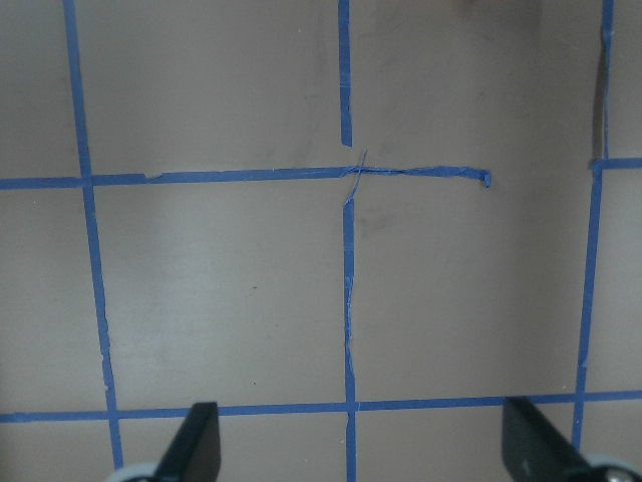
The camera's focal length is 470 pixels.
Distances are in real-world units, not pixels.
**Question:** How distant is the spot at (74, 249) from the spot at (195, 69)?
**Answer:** 20 centimeters

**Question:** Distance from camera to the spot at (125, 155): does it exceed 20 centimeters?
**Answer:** Yep

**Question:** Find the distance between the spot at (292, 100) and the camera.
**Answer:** 42 centimeters

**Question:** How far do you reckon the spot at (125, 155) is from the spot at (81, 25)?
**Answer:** 12 centimeters

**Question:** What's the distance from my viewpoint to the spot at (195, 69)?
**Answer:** 42 centimeters

